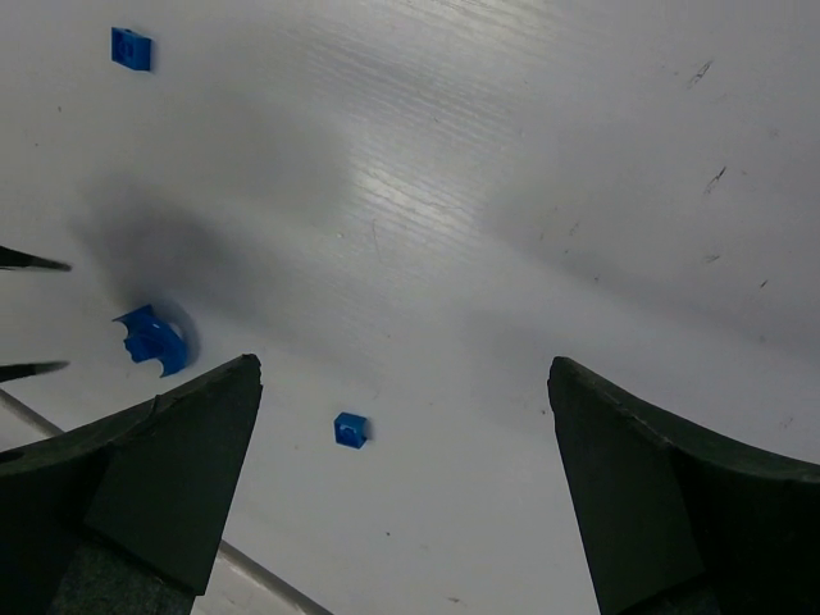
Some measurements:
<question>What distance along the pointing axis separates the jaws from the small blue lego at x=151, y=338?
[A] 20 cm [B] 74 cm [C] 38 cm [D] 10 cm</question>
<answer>D</answer>
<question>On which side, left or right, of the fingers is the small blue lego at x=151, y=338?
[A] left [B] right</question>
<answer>A</answer>
